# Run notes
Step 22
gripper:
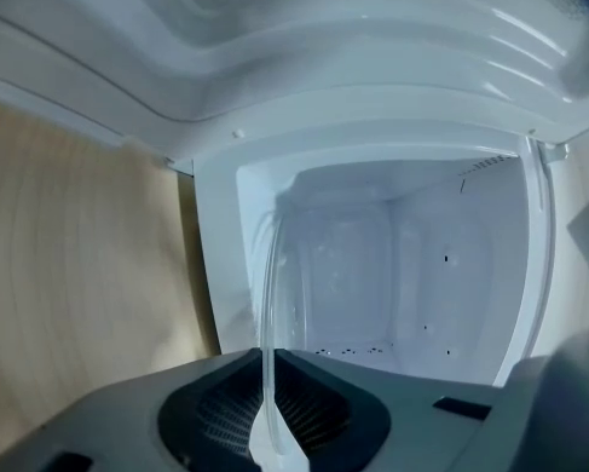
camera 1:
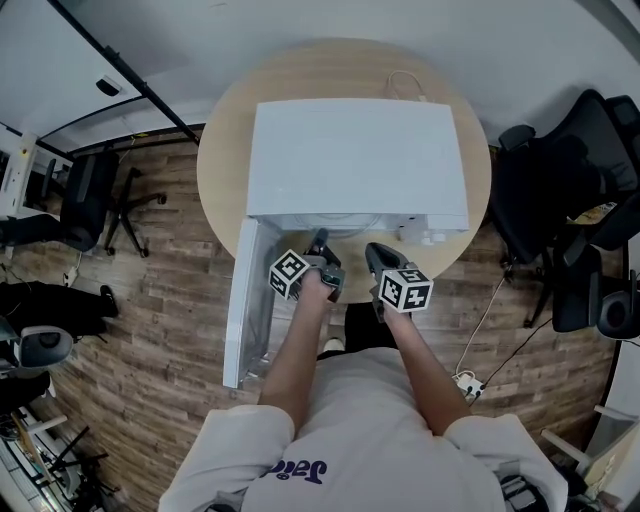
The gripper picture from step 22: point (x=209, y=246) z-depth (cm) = 9.8
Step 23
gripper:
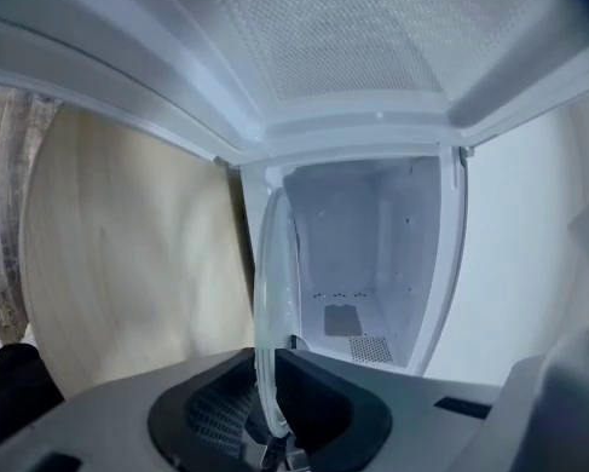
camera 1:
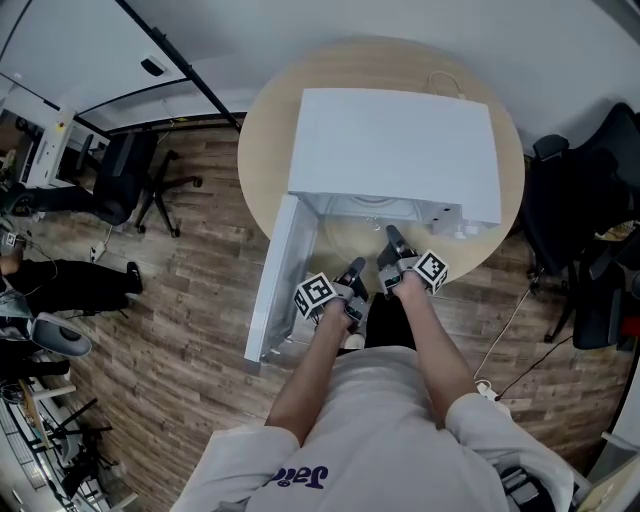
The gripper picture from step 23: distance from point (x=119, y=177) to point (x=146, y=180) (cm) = 2.0
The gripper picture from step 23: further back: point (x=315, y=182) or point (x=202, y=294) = point (x=315, y=182)
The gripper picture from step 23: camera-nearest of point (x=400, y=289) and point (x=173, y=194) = point (x=173, y=194)
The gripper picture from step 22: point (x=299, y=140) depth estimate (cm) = 8.4
